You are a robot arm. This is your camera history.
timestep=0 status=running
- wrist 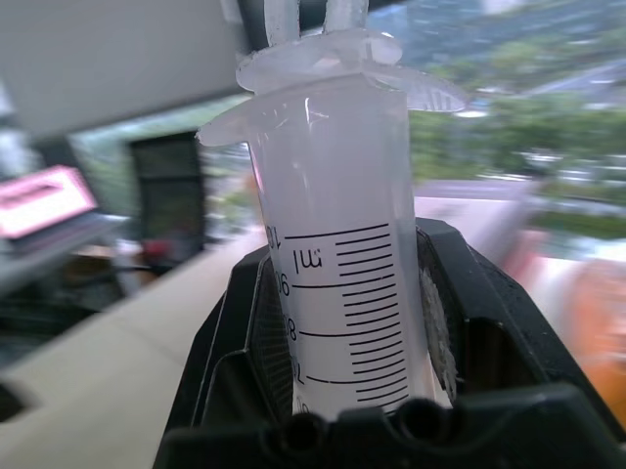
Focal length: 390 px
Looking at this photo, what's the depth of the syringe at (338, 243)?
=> Roughly 7.7 centimetres from the viewpoint.
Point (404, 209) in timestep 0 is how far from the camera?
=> About 8.0 centimetres from the camera.
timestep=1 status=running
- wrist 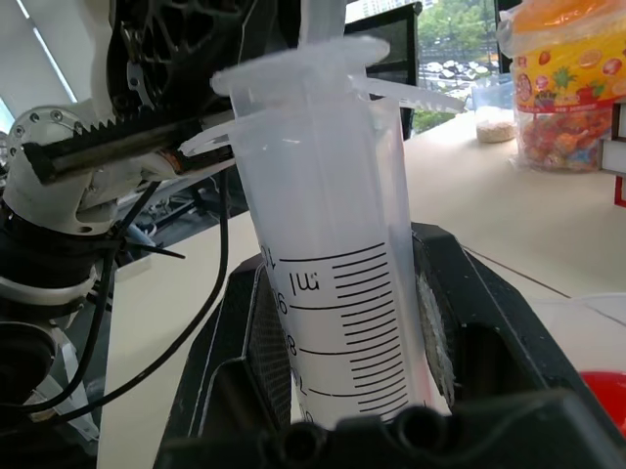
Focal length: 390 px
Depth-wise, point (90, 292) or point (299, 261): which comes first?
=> Point (299, 261) is nearer.
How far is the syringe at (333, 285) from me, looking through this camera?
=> That's 7.4 centimetres.
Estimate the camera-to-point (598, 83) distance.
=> It's roughly 41.0 centimetres from the lens.
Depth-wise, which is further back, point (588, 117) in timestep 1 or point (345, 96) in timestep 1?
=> Point (588, 117) in timestep 1, it's more distant.
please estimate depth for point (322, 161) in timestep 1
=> Close to 6.8 centimetres.
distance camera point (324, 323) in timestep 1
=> The depth is 7.7 centimetres.
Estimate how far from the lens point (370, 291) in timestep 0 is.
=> I'd estimate 7.9 centimetres.
